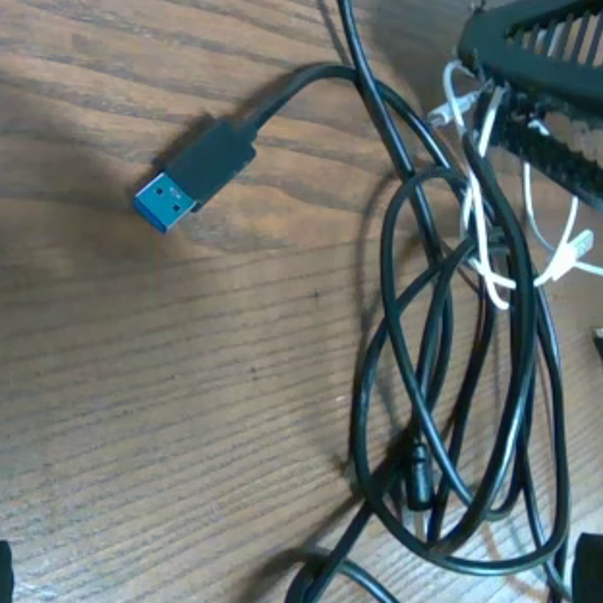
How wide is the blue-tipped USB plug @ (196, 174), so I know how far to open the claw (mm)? 14 millimetres
